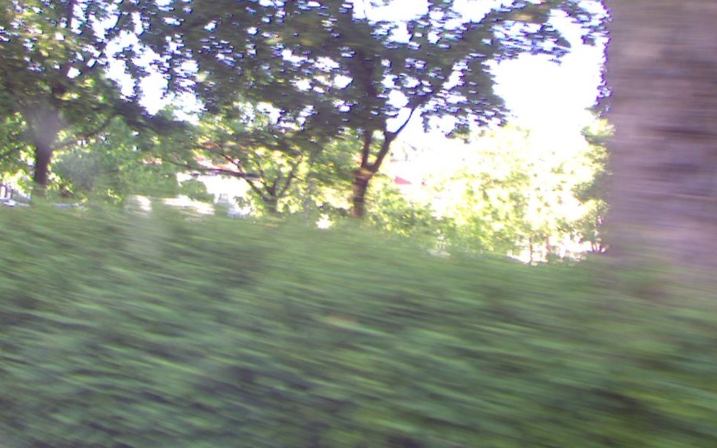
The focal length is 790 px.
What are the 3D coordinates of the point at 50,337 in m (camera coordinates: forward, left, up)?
(4.58, 1.88, -0.66)

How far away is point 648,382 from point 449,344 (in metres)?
0.84

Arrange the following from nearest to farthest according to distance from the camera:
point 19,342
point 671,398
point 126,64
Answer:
1. point 671,398
2. point 19,342
3. point 126,64

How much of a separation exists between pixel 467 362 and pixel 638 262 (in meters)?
0.87

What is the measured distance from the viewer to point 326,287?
159 inches

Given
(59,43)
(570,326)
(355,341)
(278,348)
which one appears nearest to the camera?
(570,326)

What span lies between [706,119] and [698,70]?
0.69 ft

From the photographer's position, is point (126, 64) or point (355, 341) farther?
point (126, 64)

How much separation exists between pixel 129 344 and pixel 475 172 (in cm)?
5554

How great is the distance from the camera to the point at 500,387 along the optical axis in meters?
3.42

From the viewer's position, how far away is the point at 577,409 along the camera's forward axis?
3.22m

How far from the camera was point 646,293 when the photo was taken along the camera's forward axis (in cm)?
374

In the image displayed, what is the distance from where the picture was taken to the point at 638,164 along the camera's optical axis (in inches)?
151

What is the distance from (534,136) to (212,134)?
52877 mm

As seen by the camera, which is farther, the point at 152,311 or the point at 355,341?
the point at 152,311

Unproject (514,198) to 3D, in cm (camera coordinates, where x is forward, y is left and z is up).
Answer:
(6019, -1118, 179)

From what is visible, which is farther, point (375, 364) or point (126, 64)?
point (126, 64)

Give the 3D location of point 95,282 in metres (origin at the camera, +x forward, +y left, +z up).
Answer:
(5.15, 1.78, -0.38)

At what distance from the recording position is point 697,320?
3.27 metres

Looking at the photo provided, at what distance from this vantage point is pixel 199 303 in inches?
167

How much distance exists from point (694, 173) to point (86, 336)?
3.06 m

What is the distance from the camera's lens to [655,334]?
3.29 meters

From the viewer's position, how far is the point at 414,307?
157 inches
